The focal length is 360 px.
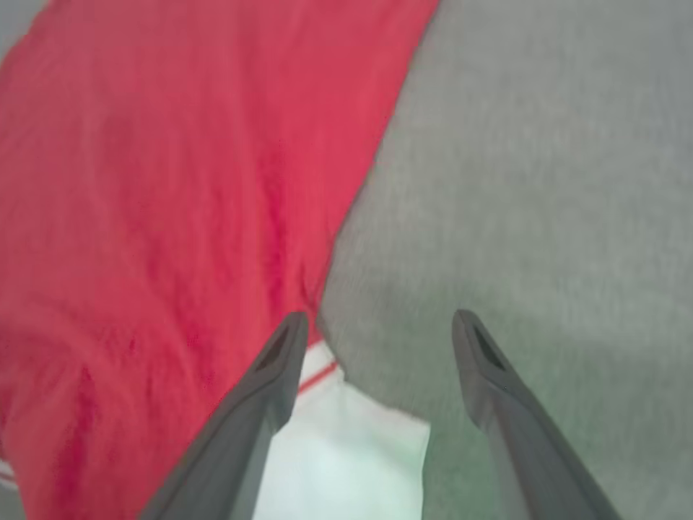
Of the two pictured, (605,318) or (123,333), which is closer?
(605,318)

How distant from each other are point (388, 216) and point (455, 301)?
2.03 inches

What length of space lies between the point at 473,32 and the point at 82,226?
0.794 feet

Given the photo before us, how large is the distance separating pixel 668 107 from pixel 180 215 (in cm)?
24.5

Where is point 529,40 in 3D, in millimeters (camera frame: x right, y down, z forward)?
(98, -118, 182)

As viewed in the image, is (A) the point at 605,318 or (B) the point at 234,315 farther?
(B) the point at 234,315

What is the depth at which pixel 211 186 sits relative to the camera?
19.2cm

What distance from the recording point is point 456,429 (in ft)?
0.47

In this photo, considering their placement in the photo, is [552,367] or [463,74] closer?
[552,367]

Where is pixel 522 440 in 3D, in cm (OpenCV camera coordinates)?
(3.2, 3.3, 6.2)

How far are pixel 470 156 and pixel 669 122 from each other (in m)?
0.09

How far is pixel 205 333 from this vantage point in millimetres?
175

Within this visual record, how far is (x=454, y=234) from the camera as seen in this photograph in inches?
6.33

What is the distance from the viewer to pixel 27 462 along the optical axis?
0.582 feet

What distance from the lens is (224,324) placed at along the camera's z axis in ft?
0.57

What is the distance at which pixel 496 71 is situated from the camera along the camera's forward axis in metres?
0.18

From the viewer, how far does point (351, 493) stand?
0.486ft

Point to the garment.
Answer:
(162, 181)
